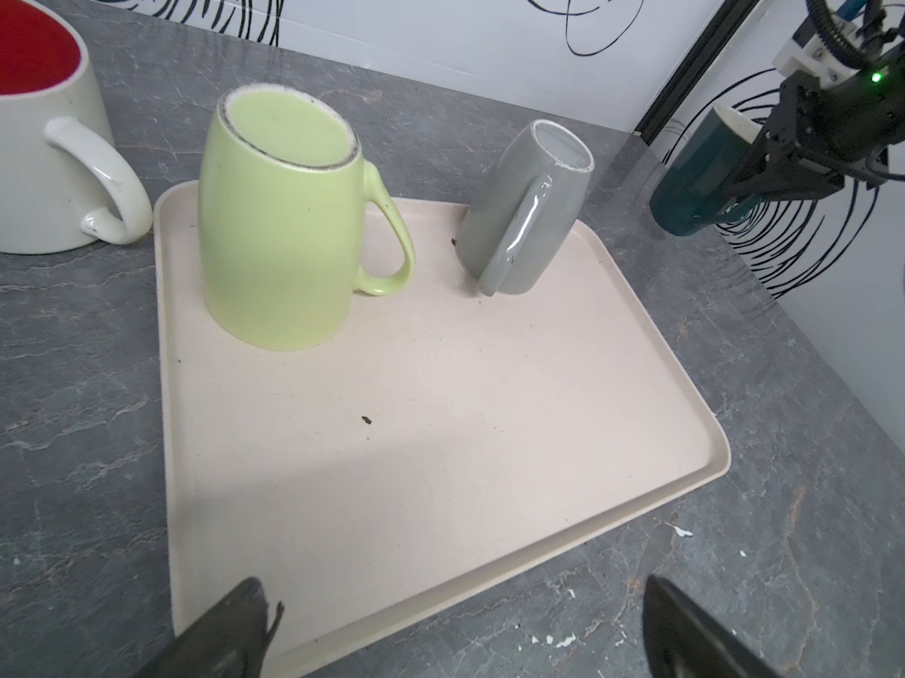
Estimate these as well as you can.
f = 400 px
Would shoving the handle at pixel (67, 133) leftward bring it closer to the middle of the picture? No
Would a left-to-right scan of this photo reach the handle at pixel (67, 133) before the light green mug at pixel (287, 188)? Yes
